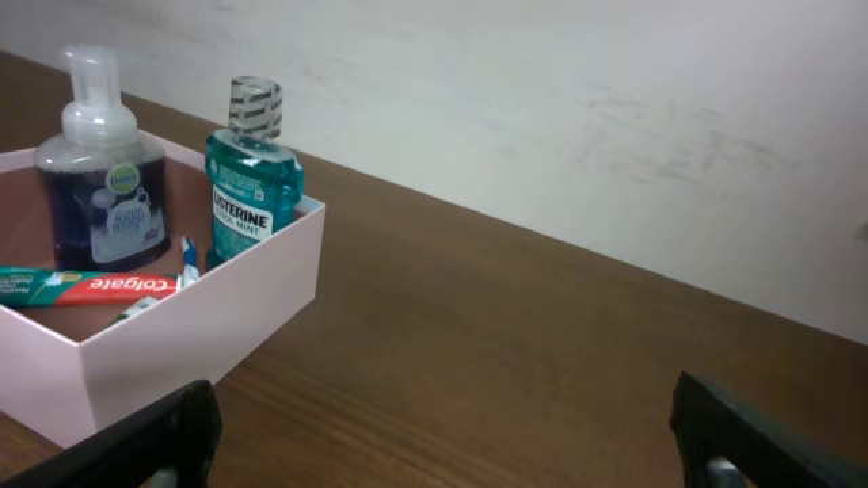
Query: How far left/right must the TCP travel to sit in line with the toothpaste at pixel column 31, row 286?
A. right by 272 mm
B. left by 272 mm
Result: B.
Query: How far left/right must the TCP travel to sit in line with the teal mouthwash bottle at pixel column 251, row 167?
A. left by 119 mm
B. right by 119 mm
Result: A.
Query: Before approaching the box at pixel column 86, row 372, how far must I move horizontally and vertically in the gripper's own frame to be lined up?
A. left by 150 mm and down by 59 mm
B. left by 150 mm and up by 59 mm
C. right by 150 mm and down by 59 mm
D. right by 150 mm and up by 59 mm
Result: A.
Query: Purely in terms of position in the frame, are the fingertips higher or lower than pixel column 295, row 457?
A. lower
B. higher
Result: B.
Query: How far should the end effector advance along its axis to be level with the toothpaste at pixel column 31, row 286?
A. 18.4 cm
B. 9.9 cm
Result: A.
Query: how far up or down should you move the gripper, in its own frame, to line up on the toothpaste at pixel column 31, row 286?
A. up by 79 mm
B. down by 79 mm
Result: B.
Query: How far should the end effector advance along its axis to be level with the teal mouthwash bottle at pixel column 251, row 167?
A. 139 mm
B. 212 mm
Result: B.
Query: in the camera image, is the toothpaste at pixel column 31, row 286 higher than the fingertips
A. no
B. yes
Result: B.
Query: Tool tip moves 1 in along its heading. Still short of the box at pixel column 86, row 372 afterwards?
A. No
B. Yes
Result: B.
